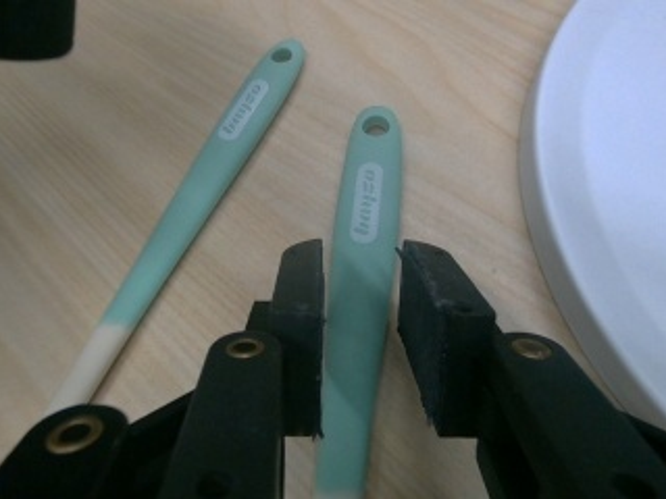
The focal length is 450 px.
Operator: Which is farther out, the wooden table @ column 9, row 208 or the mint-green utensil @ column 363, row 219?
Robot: the wooden table
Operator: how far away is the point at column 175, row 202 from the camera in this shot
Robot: ~5.3 inches
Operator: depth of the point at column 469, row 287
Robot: ~3.1 inches
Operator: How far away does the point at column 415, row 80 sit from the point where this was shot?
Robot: ~5.9 inches
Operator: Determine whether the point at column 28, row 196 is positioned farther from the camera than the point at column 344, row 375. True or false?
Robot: true
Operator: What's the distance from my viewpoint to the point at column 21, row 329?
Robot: ~5.1 inches
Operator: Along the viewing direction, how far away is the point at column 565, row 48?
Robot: ~5.2 inches
